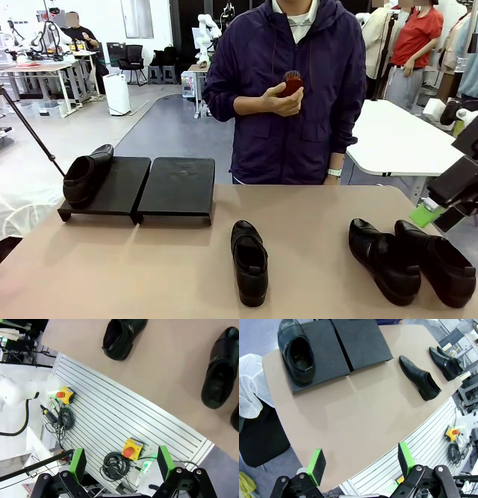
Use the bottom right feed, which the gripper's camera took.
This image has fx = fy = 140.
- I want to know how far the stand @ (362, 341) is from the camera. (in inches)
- Approx. 19.9 in
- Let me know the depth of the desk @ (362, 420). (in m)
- Approx. 0.512 m
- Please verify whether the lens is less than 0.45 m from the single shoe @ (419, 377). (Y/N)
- N
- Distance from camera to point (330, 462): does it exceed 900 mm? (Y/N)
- N
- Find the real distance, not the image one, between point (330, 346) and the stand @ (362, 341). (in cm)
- Approx. 14.0 cm
